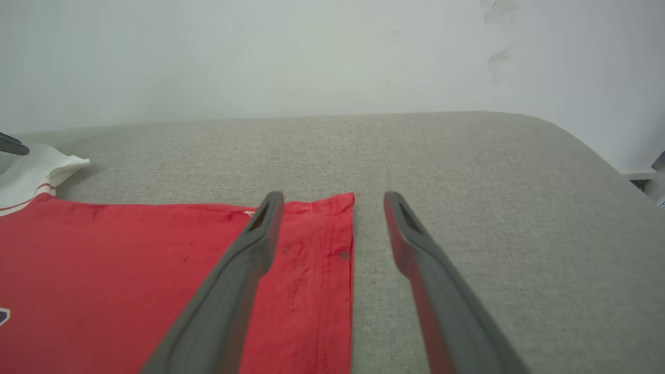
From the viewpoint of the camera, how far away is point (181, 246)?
7.37 inches

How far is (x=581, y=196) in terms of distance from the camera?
0.215m

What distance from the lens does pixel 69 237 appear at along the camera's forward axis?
20.2 cm

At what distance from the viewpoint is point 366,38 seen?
0.463 m

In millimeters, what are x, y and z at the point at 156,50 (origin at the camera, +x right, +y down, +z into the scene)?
(-345, -268, 491)

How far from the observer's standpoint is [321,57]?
488mm

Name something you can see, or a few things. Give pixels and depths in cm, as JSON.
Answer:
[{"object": "white wall", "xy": [311, 52], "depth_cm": 48.3}, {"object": "red hem", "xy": [317, 250], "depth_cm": 17.9}]

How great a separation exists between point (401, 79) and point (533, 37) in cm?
24.1

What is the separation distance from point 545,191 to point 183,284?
11.79 inches

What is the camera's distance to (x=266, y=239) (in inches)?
3.23

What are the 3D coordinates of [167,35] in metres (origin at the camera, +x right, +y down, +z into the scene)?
(-0.314, -0.288, 0.474)

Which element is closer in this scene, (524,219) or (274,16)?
(524,219)

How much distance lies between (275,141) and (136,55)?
43.3 cm

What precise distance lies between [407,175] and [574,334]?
0.156m

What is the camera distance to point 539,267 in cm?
16.5

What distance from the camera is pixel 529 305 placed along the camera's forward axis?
0.148m

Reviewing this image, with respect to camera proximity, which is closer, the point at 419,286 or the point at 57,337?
the point at 419,286

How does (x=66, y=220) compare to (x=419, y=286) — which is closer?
(x=419, y=286)
